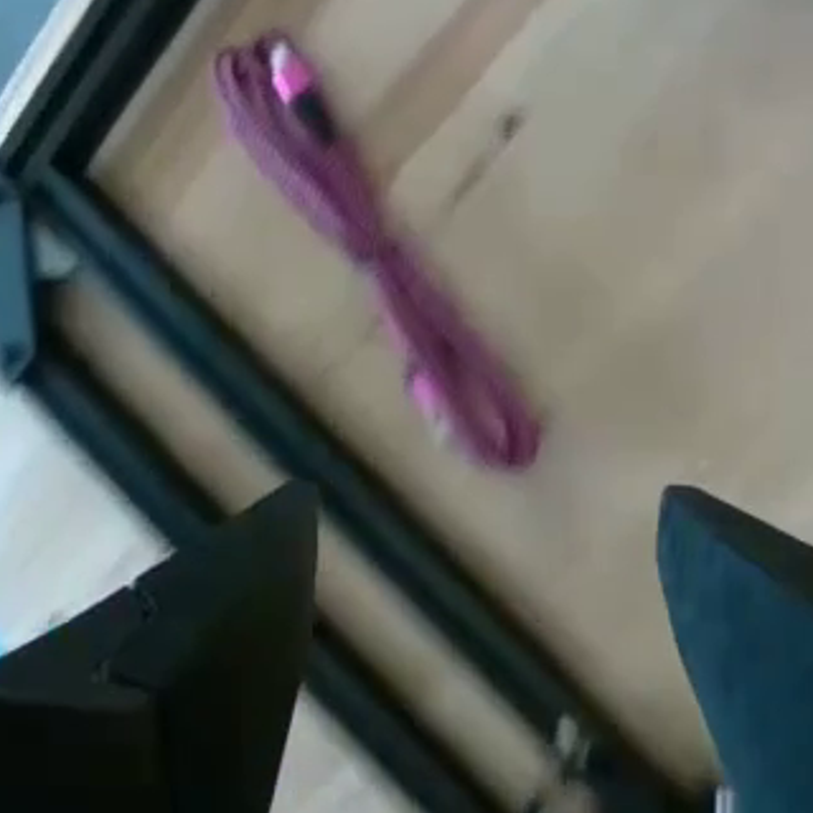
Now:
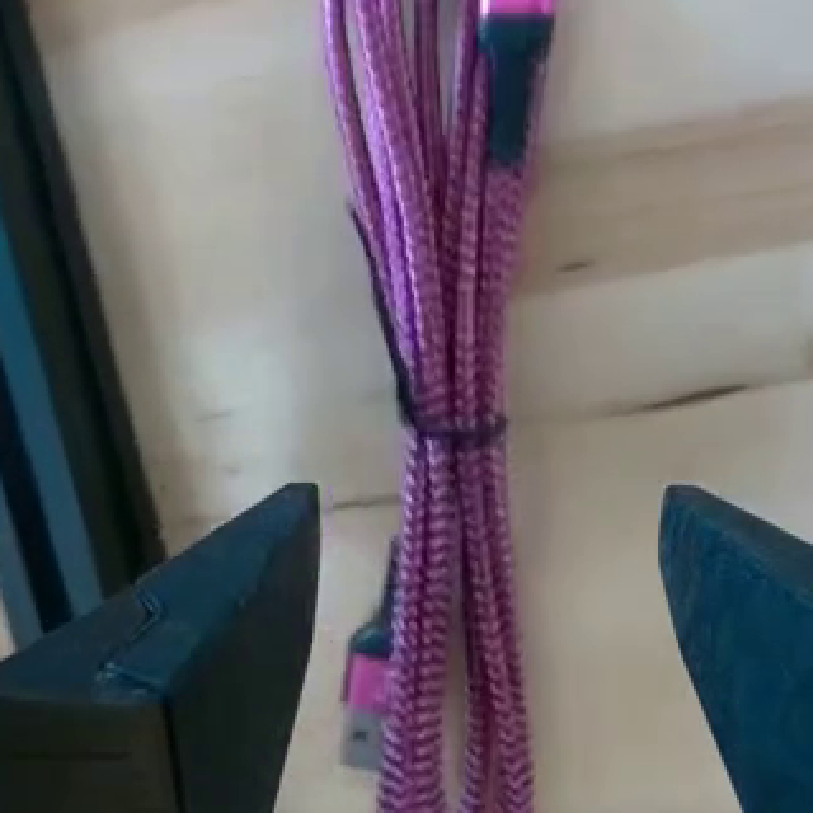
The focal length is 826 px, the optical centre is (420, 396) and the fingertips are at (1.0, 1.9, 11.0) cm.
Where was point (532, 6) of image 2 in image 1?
[304, 85]
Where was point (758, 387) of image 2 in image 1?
[491, 160]
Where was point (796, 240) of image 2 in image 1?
[466, 92]
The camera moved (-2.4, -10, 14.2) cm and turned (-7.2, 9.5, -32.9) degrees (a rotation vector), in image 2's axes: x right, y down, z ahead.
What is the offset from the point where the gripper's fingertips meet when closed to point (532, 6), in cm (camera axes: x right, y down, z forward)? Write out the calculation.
In image 1: (304, 85)
Lens distortion: small
Without the rotation = (304, 85) rotated by (7.2, -9.5, 32.9) degrees = (393, -97)
Shift in x = 393 - 532 = -139 px
Pixels from centre = 393 - 420 = -27 px
Depth = (focal length * move right - pixels from centre * move ahead) / shift = (826 * (-2.4) - (-27) * 14.2) / (-139) = (-1982.4 - (-383.4)) / (-139) = -1599 / (-139) = 11.5 cm
Right of the camera = (x - centre x) * depth / focal length = (532 - 420) * 11.5 / 826 = 1.6 cm
Down from the camera = (y - centre y) * depth / focal length = (6 - 396) * 11.5 / 826 = -5.4 cm
Offset = (right, down, depth) - fingertips = (1.6, -5.4, 11.5) - (1.0, 1.9, 11.0) = (0.6, -7.3, 0.5) cm
Would closing now pinch that exact spot? no
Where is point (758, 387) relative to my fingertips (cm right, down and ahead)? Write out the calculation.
In image 1: (491, 160)
Lens distortion: small
Without the rotation = (491, 160) rotated by (7.2, -9.5, 32.9) degrees = (511, 94)
Shift in y = 94 - 387 = -293 px
Pixels from centre = 94 - 396 = -302 px
Depth = (focal length * move down - pixels from centre * move ahead) / shift = (826 * (-10) - (-302) * 14.2) / (-293) = (-8260 - (-4288.4)) / (-293) = -3971.6 / (-293) = 13.6 cm
Right of the camera = (x - centre x) * depth / focal length = (758 - 420) * 13.6 / 826 = 5.6 cm
Down from the camera = (y - centre y) * depth / focal length = (387 - 396) * 13.6 / 826 = -0.1 cm
Offset = (right, down, depth) - fingertips = (5.6, -0.1, 13.6) - (1.0, 1.9, 11.0) = (4.6, -2.0, 2.6) cm
Would closing now pinch that exact spot? no
